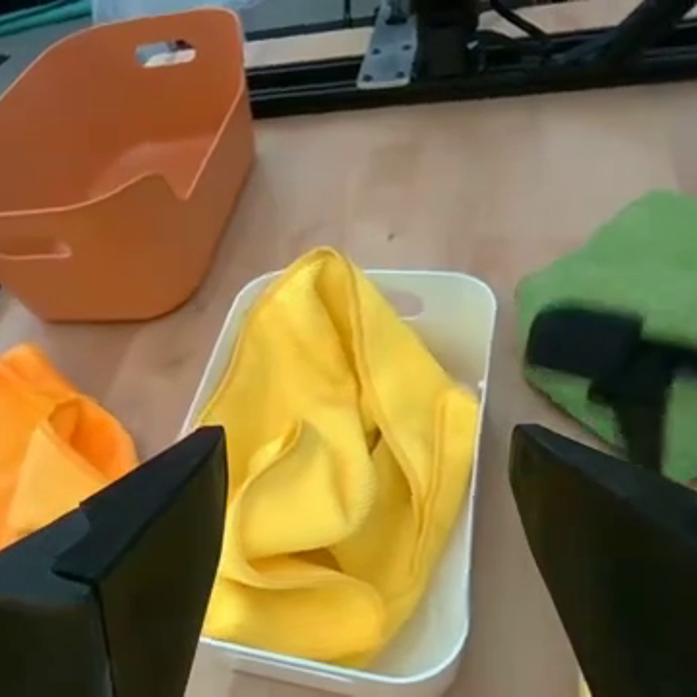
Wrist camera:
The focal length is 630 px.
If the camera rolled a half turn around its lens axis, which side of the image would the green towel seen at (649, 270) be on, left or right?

left

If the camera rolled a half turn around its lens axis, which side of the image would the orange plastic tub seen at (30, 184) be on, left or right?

right

